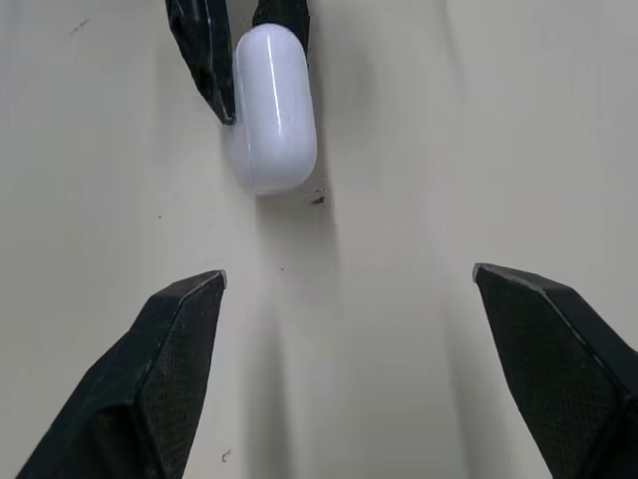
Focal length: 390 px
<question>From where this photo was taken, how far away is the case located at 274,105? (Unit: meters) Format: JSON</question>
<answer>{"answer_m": 0.118}</answer>
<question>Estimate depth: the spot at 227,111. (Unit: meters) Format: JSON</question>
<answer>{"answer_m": 0.124}</answer>
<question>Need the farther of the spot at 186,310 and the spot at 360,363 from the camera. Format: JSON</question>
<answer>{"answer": "spot at 360,363"}</answer>
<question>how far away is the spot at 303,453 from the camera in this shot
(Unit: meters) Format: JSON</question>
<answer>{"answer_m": 0.146}</answer>
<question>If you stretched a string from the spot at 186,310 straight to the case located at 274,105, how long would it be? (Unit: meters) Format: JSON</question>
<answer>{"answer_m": 0.071}</answer>
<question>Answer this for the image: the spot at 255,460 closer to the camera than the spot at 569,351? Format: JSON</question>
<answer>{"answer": false}</answer>
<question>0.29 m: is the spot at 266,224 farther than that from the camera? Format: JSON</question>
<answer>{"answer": false}</answer>
